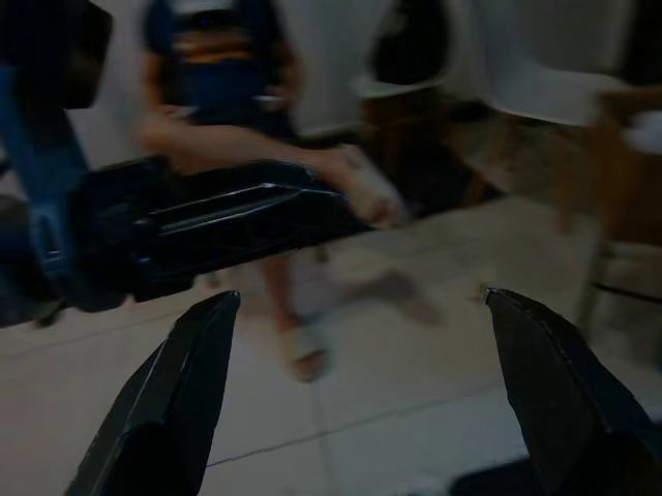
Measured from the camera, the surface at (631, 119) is 90 cm away.
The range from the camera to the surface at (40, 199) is 13 cm.
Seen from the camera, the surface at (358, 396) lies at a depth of 96 cm.
